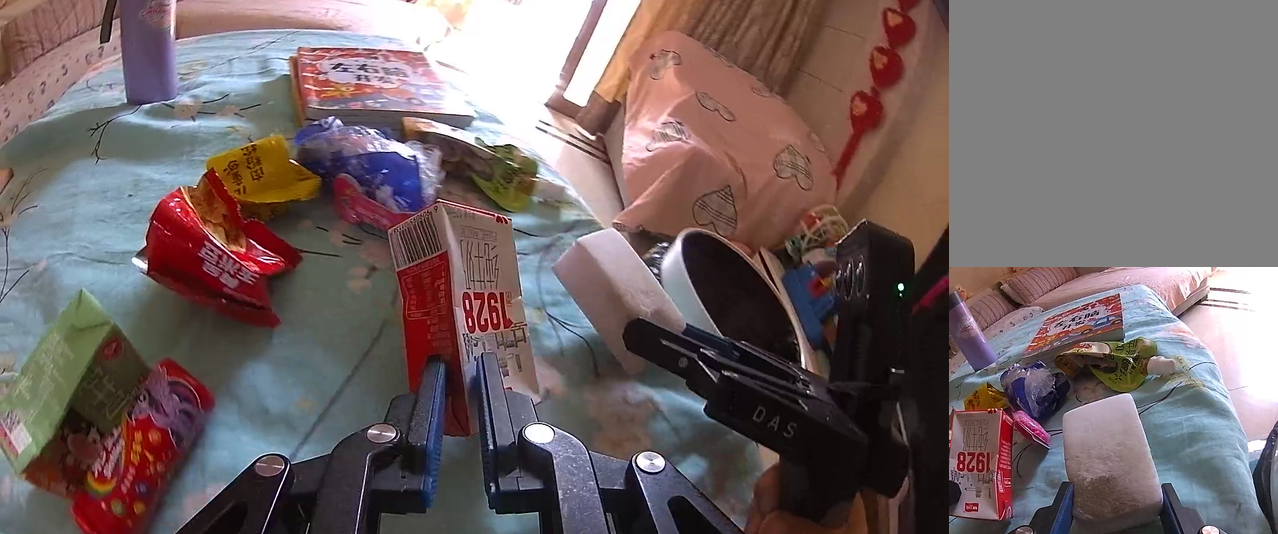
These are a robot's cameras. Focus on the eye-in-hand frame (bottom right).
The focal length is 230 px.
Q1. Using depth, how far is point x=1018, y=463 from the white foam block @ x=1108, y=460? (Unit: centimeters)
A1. 12.9

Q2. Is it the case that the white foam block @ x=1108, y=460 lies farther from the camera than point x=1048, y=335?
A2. No.

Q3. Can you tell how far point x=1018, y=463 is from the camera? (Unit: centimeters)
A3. 20.6

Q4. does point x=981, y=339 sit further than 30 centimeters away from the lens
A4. Yes.

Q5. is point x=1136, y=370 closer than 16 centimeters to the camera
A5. No.

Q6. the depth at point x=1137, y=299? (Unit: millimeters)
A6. 465

